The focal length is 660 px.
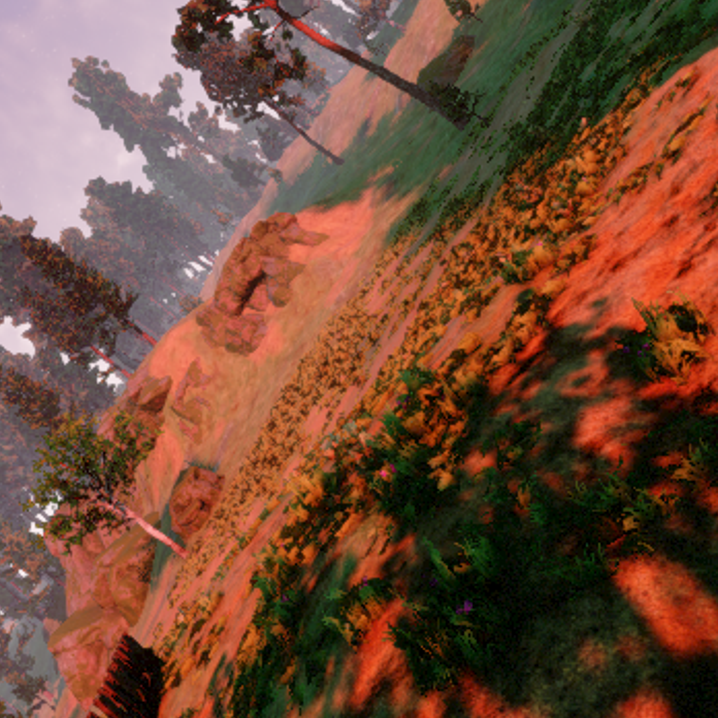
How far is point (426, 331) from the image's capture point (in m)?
18.8

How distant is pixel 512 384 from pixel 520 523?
2191mm

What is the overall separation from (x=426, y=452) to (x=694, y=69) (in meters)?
8.80

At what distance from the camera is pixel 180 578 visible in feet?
119

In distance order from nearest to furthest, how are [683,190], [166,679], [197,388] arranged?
[683,190], [166,679], [197,388]

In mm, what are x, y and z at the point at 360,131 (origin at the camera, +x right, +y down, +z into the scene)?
(60, -26997, 75045)

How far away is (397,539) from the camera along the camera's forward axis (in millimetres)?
6260

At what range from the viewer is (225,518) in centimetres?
3542

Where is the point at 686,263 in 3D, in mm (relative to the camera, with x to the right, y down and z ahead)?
(3094, -993, 6798)

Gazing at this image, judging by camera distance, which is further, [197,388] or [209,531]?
[197,388]

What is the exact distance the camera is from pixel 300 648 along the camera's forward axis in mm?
6580

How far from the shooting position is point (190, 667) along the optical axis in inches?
468

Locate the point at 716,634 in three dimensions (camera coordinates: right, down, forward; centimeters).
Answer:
(166, 125, 373)

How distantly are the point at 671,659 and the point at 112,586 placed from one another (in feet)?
166

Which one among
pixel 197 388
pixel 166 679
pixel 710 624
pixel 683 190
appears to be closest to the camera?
pixel 710 624

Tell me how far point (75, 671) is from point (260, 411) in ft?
82.9

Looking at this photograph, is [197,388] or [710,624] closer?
[710,624]

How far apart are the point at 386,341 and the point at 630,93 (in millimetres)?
14292

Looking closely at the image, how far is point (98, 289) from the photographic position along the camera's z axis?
5813cm

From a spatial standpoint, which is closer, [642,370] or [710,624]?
[710,624]

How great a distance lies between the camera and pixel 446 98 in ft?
109

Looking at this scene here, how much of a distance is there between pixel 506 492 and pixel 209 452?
44.3m

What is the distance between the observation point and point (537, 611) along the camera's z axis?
436 centimetres
